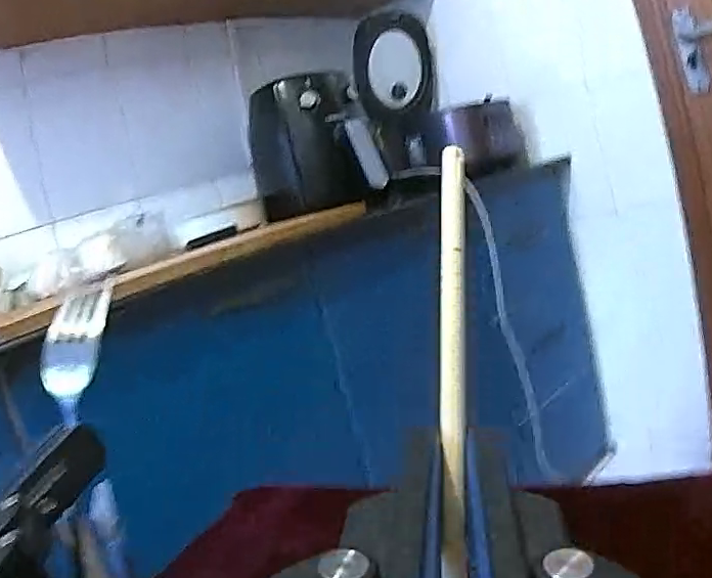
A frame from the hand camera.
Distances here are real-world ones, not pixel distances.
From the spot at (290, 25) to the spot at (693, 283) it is 1.2 metres.
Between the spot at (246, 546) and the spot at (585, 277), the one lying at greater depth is the spot at (585, 277).
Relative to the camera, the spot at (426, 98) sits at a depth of 1.6 metres.
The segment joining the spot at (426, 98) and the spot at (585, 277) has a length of 0.6 metres.
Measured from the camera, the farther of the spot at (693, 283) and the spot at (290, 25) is the spot at (290, 25).
